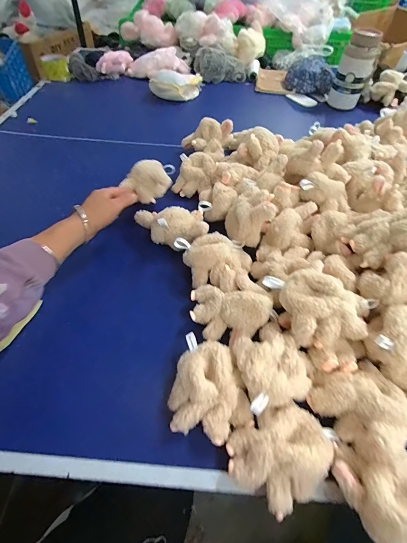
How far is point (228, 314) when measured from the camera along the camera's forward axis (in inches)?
17.39

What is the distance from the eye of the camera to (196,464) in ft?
1.194

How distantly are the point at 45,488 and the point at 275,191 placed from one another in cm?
81.8

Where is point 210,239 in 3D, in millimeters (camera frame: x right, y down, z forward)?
(12, -55, 518)

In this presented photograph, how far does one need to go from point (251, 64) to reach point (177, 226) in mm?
936

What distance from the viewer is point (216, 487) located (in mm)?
346

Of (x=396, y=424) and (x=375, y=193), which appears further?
(x=375, y=193)

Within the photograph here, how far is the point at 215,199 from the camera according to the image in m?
0.586

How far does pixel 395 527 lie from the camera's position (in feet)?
0.909

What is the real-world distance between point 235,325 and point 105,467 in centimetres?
23.9

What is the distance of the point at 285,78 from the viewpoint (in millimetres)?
1081

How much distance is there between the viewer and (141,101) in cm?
102.4

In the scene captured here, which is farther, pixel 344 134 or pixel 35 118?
pixel 35 118

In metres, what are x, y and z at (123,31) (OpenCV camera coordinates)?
(-0.319, -0.959, 1.198)

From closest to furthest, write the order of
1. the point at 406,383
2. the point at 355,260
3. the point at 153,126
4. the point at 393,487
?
the point at 393,487 → the point at 406,383 → the point at 355,260 → the point at 153,126

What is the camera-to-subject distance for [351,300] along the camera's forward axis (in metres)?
0.406

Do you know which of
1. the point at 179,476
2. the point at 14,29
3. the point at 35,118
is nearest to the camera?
the point at 179,476

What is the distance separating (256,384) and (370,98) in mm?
1068

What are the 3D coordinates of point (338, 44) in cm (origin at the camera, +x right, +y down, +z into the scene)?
(54.8, -91.9, 121.4)

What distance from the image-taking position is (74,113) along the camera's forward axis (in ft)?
3.112

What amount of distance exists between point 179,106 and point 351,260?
81.0cm

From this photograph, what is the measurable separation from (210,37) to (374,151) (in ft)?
2.636

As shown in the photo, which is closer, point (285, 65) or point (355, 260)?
point (355, 260)
